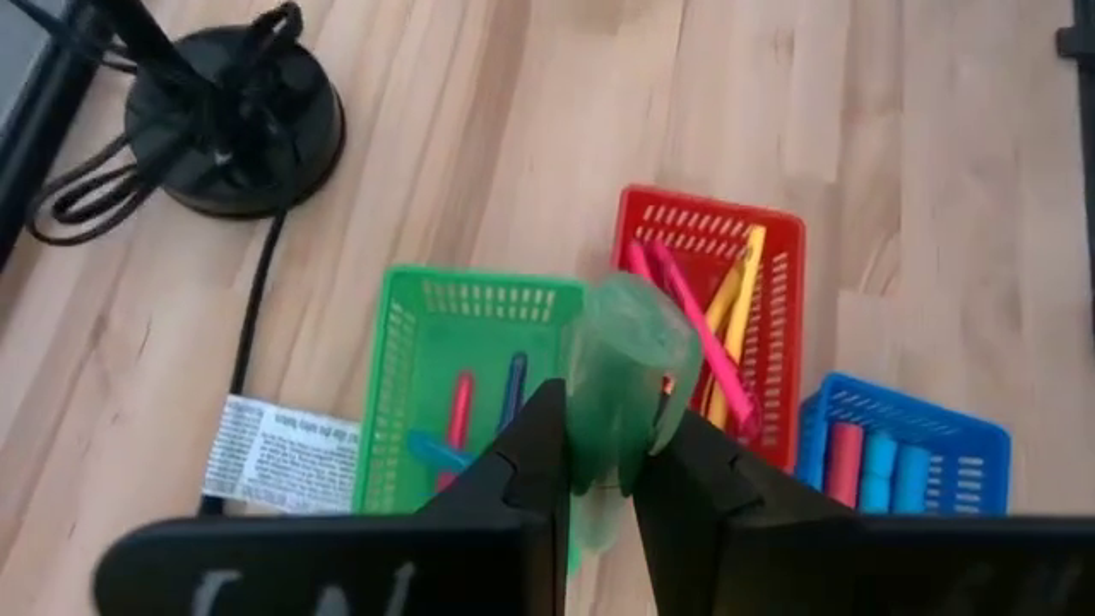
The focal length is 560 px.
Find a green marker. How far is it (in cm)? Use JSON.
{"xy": [625, 377], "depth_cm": 7.2}
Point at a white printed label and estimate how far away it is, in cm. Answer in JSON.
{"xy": [281, 454], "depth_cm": 32.1}
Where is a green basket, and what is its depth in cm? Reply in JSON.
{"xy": [428, 370], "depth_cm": 34.2}
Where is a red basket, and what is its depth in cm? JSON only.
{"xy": [779, 231], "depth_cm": 33.7}
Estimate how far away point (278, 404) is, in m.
0.330
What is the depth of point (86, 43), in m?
0.360
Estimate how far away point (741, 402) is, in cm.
32.0
